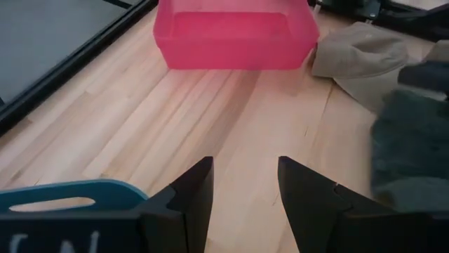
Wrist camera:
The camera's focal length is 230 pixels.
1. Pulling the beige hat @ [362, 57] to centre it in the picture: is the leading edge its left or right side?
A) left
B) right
A
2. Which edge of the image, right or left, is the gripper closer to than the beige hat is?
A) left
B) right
A
